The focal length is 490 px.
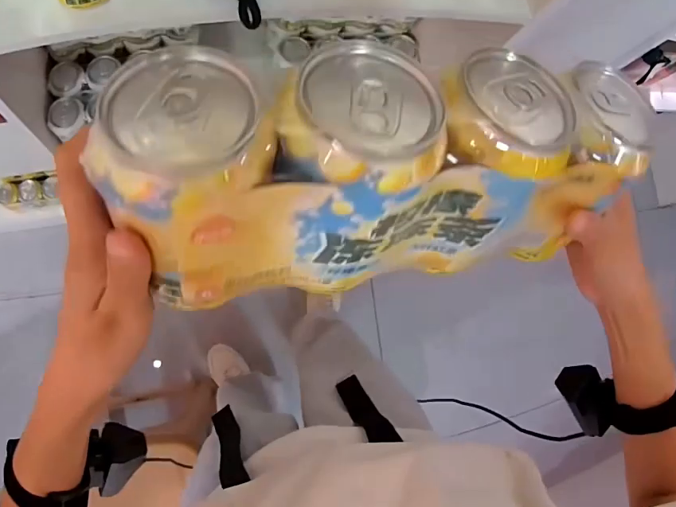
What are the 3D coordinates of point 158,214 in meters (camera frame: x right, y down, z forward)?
(-0.055, -0.012, 0.142)

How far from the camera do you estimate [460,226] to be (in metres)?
0.212

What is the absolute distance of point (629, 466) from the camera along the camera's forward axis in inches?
12.98

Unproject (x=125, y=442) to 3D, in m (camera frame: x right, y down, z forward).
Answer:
(-0.142, 0.132, 0.295)

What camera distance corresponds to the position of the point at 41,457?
224 mm

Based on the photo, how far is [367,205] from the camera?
167mm

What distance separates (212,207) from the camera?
14.8cm

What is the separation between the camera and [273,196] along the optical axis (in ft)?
0.517

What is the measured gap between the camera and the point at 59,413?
0.207 meters

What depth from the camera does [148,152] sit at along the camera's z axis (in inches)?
5.35

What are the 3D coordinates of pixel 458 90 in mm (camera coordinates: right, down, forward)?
(49, -63, 181)

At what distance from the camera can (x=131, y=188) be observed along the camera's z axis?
137 millimetres
